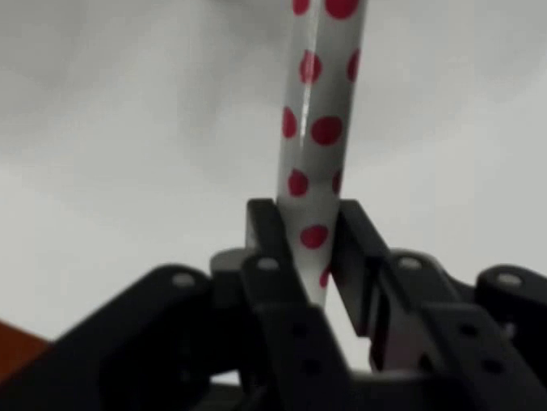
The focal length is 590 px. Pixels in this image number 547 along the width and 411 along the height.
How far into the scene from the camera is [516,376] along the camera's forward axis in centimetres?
9.3

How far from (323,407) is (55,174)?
24.5 cm

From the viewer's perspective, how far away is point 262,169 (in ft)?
0.939

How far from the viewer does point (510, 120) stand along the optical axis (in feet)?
0.868

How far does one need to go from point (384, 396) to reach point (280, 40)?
0.572 ft

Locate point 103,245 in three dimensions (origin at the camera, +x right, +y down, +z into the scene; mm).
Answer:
(-96, 23, 327)

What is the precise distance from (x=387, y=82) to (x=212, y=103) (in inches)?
2.94

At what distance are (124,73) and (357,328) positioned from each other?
16.0 centimetres

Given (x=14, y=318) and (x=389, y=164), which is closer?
(x=389, y=164)

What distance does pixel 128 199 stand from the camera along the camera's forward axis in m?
0.302

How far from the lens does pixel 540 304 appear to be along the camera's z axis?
0.120 metres

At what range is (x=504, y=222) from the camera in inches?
11.96

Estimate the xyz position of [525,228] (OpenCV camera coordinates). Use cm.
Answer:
(12.0, 1.0, 30.6)

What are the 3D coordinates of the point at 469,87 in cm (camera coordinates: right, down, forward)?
(7.9, -4.9, 25.4)

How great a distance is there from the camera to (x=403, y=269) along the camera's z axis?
0.130 metres

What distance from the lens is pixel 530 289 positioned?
12.5 cm

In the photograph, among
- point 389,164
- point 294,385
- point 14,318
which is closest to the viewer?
point 294,385

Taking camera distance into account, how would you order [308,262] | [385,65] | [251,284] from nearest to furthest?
[251,284]
[308,262]
[385,65]

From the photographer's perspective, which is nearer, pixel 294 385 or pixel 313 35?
pixel 294 385

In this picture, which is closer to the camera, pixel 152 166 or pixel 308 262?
pixel 308 262

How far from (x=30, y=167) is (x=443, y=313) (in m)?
0.241

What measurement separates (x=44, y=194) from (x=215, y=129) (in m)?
0.103

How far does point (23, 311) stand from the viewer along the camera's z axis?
0.375m
